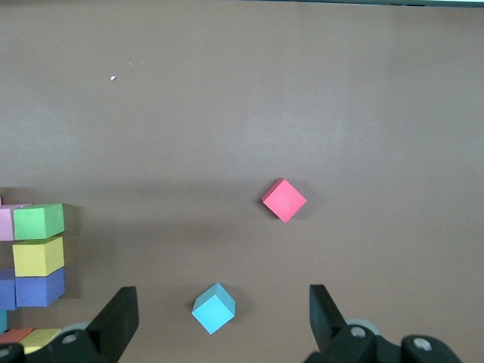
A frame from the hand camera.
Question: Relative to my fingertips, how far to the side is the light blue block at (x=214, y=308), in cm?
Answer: Left: 4.2 cm.

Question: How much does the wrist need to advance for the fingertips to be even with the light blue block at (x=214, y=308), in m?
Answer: Roughly 0.376 m.

